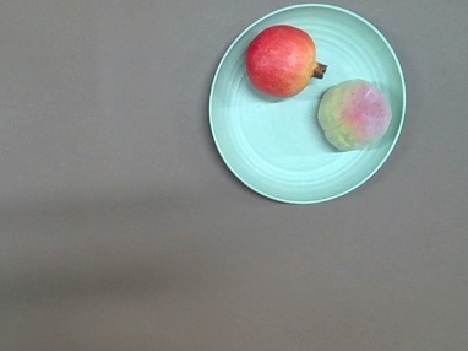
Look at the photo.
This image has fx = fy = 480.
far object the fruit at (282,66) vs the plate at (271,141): plate
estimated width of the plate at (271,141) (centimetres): 23
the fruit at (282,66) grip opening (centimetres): 7
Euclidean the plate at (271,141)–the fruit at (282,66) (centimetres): 10
